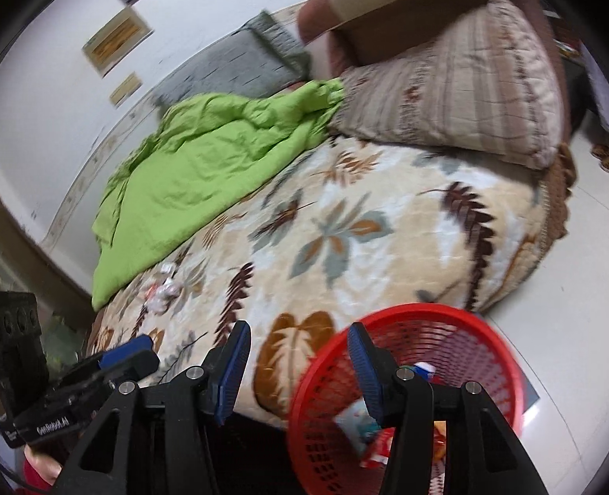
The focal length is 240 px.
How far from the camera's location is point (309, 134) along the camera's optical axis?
26.06 inches

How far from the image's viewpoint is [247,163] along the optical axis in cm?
74.8

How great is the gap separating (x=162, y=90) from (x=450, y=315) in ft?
3.77

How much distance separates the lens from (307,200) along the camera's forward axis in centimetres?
47.4

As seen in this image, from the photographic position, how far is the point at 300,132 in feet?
2.16

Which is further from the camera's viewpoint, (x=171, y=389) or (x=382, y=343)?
(x=382, y=343)

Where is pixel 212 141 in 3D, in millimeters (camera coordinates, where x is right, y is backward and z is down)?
(-323, -750, -379)

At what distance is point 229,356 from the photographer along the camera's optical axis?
0.284 ft

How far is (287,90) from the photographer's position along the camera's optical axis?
821 mm

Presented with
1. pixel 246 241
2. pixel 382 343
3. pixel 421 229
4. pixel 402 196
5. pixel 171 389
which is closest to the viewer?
pixel 171 389

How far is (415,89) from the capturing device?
367 millimetres

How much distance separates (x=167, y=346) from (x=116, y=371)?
1.050ft

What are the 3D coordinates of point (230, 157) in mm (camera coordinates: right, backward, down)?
(-246, -750, -309)

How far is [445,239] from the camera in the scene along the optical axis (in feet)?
0.82

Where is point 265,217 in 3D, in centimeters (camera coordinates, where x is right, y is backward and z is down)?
(-8.5, -52.3, -6.6)

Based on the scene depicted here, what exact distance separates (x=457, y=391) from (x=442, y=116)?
1.318ft

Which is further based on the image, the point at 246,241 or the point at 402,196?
the point at 246,241

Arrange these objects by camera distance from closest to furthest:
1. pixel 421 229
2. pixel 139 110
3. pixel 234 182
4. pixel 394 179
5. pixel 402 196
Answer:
pixel 421 229 → pixel 402 196 → pixel 394 179 → pixel 234 182 → pixel 139 110

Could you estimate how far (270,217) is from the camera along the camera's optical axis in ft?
1.68

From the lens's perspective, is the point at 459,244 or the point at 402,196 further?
the point at 402,196

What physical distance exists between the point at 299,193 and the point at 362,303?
32.0 cm

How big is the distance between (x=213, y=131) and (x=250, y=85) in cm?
25.5

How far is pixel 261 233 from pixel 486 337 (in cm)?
41.9
